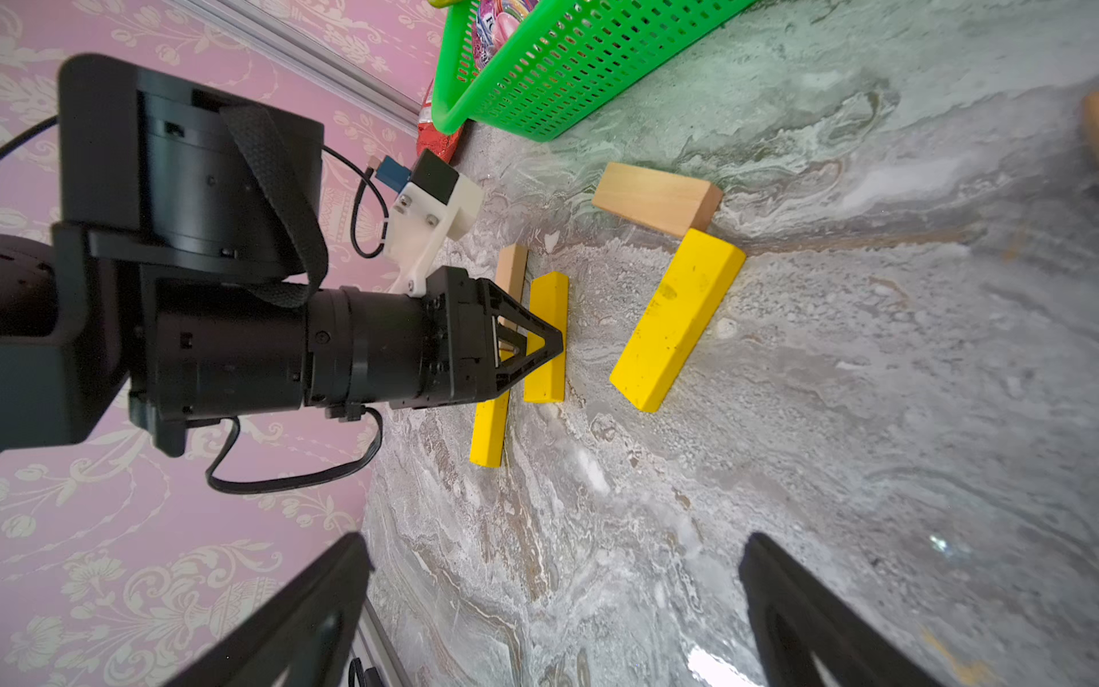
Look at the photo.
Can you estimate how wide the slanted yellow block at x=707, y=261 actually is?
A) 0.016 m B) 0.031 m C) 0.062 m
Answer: B)
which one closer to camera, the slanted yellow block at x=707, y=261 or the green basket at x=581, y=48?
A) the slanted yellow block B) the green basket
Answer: A)
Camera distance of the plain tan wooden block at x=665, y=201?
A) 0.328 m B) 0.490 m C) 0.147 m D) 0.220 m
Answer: D)
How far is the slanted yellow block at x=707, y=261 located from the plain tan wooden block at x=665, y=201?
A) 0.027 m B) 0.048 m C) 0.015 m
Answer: B)
